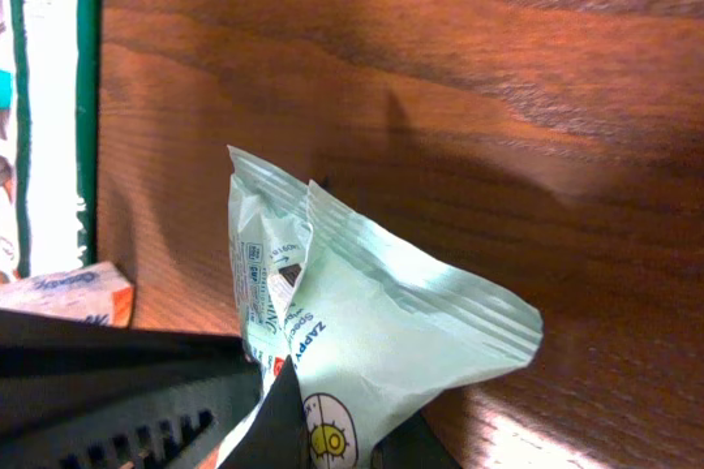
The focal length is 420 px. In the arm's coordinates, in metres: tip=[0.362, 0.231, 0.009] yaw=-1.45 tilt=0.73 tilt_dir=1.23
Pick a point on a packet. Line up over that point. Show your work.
Packet: pixel (395, 327)
Spot straight below the gripper: (380, 358)
Offset right in the image ~ 0.021 m
Offset up in the image ~ 0.021 m
Image right, in the arm's axes = (cos(yaw), sin(yaw)) = (cos(-1.45), sin(-1.45)) = (0.121, -0.993)
Image up, in the arm's axes = (-sin(yaw), cos(yaw)) = (0.993, 0.121)
Move = offset right * image right + offset up * image up = 0.021 * (0.121, -0.993) + 0.021 * (0.993, 0.121) = (0.023, -0.018) m
New position = tip + move = (0.362, 0.231) + (0.023, -0.018) = (0.385, 0.213) m
Length of the move = sqrt(0.023**2 + (-0.018)**2) = 0.029 m
Lined up before moving (within 0.02 m)? 0.029 >= 0.02, so no
